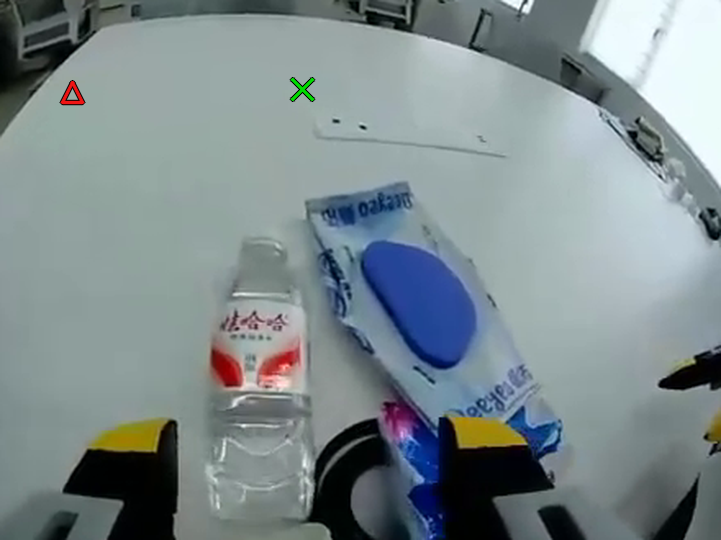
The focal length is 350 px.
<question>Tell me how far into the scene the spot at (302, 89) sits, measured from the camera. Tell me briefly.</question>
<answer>Approximately 0.431 m.</answer>
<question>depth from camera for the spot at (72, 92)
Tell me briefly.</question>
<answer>Somewhere near 0.331 m.</answer>
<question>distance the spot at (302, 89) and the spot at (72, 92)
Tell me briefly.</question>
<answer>Estimated: 0.358 m.</answer>
